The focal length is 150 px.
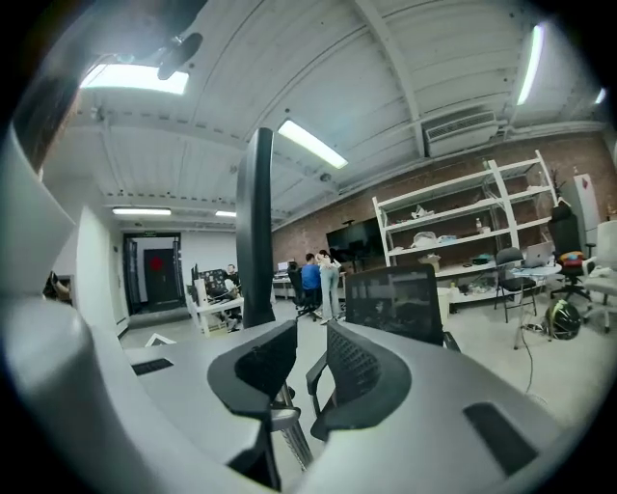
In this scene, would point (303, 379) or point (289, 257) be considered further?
point (289, 257)

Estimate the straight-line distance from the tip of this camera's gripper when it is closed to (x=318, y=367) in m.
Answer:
0.61

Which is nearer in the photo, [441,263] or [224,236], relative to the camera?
[441,263]

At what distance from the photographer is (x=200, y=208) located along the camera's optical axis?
2998 millimetres

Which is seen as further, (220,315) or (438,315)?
(220,315)

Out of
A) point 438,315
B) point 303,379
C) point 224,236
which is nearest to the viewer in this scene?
point 438,315

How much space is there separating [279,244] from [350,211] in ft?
9.71

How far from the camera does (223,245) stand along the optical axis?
4.83 metres

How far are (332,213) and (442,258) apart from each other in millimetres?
2727

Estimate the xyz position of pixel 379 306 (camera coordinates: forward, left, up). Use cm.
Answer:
(72.1, -36.1, -30.0)

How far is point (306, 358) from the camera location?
1635 mm

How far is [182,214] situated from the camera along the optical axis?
3353 millimetres

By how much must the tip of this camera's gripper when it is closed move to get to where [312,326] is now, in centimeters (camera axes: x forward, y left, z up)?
(241.9, -1.5, -135.2)

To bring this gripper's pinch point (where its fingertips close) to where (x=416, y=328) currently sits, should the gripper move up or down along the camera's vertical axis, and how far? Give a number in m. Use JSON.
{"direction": "down", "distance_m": 0.323}

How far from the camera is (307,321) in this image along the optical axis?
9.080ft

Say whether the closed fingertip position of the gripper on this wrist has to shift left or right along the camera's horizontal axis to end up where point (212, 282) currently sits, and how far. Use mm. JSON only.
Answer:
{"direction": "left", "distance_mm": 1230}

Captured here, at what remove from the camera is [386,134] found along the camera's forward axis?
1882mm

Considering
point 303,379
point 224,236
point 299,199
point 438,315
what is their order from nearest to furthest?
1. point 438,315
2. point 303,379
3. point 299,199
4. point 224,236

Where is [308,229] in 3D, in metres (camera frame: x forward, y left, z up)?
(4.363, 0.102, 0.645)

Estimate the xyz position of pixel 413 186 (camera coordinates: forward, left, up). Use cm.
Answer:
(251.4, -206.5, 131.2)

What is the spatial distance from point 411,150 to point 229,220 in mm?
5350

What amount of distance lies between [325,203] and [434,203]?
2.57 meters

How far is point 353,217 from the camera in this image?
3418 millimetres

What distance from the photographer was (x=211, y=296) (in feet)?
5.31

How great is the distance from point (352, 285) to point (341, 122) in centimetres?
227.7

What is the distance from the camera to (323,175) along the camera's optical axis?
244.7cm

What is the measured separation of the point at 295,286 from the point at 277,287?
272.1 centimetres
